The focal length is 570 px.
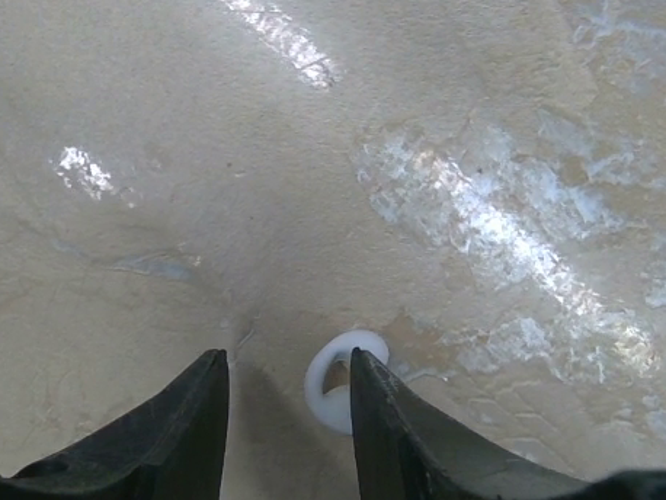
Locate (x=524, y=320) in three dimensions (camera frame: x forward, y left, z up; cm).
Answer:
(15.8, -5.2, -1.9)

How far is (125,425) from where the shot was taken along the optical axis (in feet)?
0.292

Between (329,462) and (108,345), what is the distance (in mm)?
75

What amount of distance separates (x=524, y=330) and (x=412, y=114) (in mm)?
66

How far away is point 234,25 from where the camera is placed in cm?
16.1

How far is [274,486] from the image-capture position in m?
0.164

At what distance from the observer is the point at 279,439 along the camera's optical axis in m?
0.164

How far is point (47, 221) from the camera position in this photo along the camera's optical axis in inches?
6.54

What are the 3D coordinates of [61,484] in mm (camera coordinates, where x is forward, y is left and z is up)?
(62, 31, -27)

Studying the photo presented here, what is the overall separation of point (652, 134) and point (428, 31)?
6.3 centimetres

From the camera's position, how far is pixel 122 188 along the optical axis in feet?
0.539

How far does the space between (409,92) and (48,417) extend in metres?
0.144

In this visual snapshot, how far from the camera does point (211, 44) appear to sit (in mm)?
161

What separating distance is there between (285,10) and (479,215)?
0.251 ft

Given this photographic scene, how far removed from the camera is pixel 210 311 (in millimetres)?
164

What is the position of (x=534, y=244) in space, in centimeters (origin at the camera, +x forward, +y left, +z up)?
(15.7, -5.4, 0.1)

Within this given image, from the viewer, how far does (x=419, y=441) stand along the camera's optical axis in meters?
0.085

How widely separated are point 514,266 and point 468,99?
0.046m
